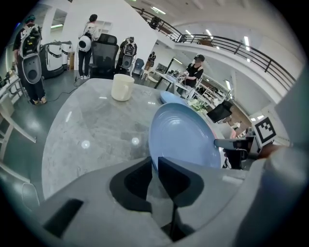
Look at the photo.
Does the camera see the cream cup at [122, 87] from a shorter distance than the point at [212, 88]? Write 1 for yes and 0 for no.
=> 1
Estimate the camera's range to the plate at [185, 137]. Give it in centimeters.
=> Maybe 18.7cm.
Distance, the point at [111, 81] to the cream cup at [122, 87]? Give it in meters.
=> Roughly 0.217m.
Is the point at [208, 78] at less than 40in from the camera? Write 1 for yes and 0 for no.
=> 0
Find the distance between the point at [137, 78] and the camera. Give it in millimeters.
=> I'd say 2863mm.
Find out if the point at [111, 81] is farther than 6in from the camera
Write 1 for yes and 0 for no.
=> 1
